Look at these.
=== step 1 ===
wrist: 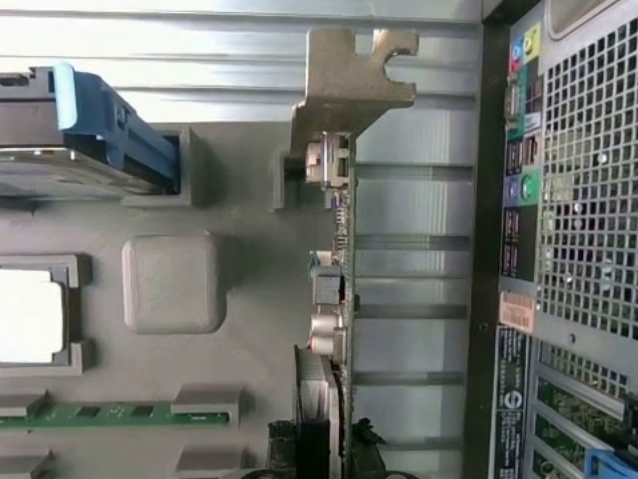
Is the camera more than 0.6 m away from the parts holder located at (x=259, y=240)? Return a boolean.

false

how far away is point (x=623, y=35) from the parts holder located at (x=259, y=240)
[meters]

0.186 m

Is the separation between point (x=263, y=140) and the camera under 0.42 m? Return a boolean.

true

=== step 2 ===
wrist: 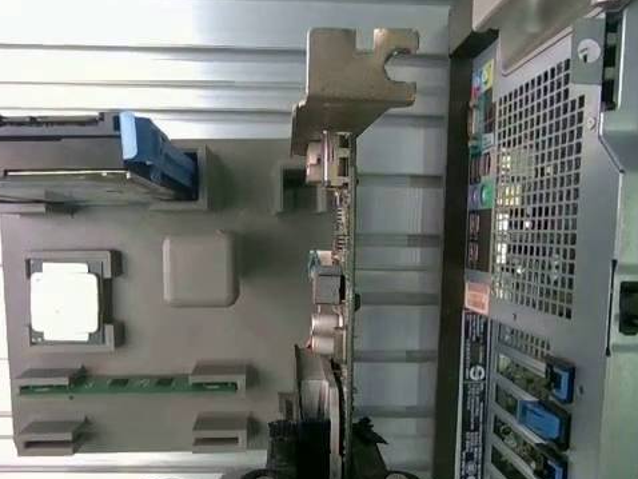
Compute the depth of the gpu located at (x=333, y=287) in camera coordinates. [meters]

0.143 m

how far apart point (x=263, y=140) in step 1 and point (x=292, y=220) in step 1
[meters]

0.046 m

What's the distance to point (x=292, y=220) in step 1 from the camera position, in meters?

0.293 m

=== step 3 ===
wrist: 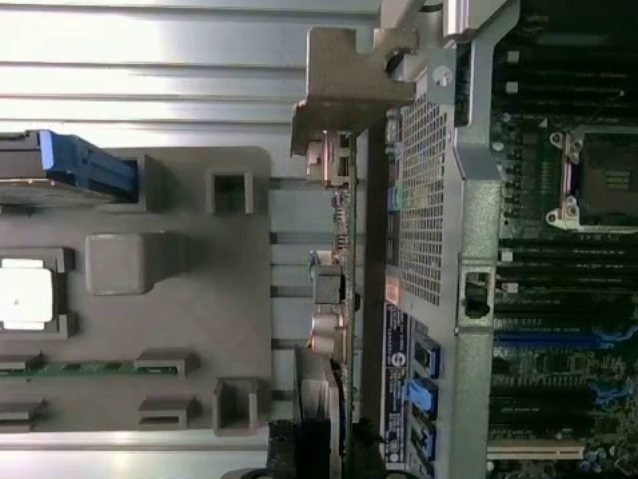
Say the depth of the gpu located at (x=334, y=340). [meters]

0.153 m

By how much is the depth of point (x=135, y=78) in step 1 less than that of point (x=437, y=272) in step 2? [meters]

0.068 m

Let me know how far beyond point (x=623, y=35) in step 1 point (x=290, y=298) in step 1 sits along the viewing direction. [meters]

0.095 m

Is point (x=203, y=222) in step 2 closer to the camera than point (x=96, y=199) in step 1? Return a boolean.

false

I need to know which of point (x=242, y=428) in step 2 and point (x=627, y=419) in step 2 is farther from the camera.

point (x=242, y=428) in step 2

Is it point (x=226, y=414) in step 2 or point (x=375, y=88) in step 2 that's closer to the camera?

point (x=375, y=88) in step 2

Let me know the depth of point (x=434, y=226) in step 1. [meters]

0.304 m

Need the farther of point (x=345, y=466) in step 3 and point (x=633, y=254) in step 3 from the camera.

point (x=633, y=254) in step 3

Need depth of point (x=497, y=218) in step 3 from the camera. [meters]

0.227 m

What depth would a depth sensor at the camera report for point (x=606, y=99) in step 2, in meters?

0.209 m

